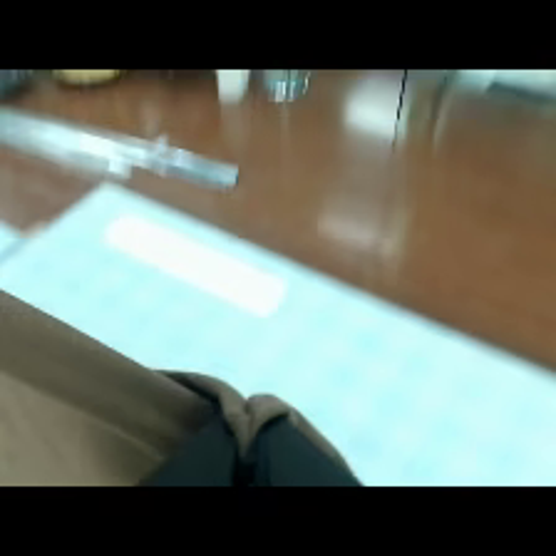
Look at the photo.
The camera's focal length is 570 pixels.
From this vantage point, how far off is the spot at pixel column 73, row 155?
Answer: 1180 millimetres
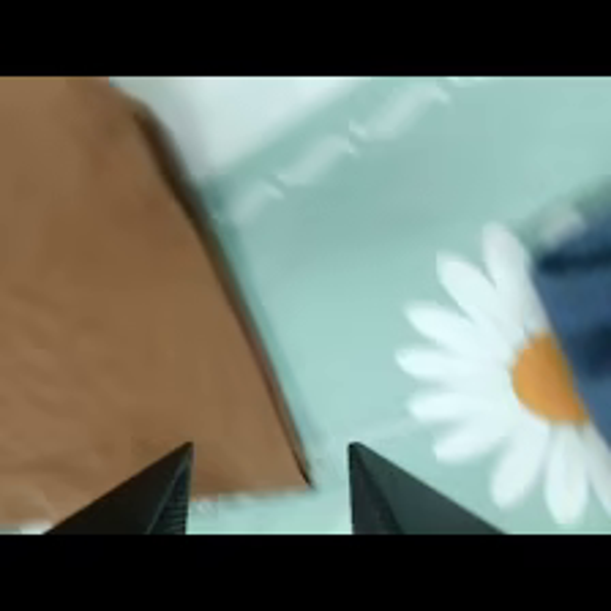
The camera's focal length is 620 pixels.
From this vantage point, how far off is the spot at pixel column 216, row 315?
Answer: 294 millimetres
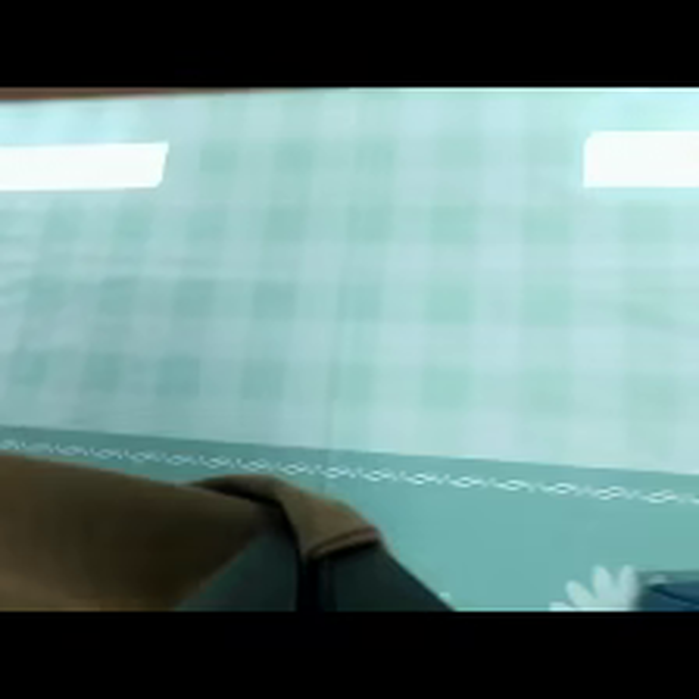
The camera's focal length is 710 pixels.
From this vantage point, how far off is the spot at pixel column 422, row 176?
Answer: 658 millimetres
